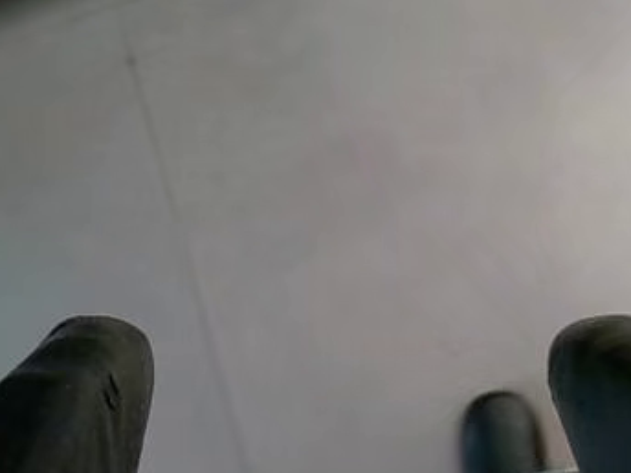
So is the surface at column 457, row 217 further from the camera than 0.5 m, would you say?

Yes.

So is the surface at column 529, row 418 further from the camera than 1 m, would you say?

No.

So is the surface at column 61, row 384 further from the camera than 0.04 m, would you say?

Yes.

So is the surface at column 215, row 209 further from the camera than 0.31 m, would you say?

Yes.

